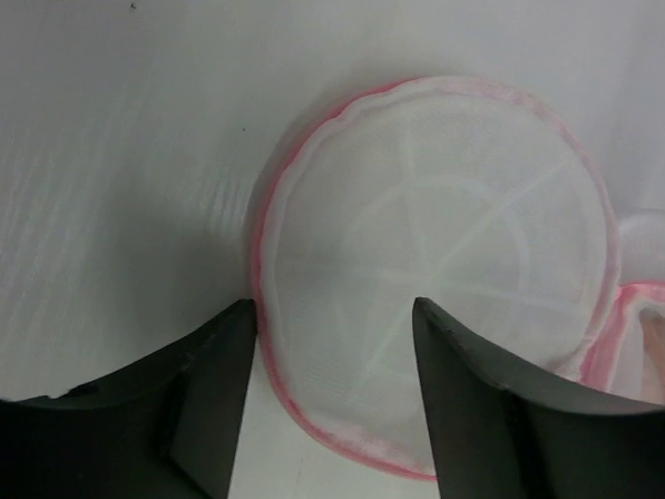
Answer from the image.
**Question:** Determine whether the spot at pixel <57, 149> is positioned at a distance of less than 30 centimeters from the camera.
**Answer:** yes

**Question:** How far back from the lens is the spot at pixel <644, 145>? Report lengths in centimeters.
**Answer:** 29.3 centimeters

**Question:** How far is the spot at pixel <535, 316> from where the picture was taken? Report lengths in centimeters.
**Answer:** 18.6 centimeters

**Question:** how far away is the spot at pixel <385, 443> from the camera in this shot
Report lengths in centimeters.
**Answer:** 17.1 centimeters

**Question:** What's the camera's distance to the spot at pixel <406, 380>? Report lengths in centimeters.
**Answer:** 16.8 centimeters

**Question:** How far back from the lens is the spot at pixel <434, 149>? Report lengths in centimeters.
**Answer:** 16.0 centimeters

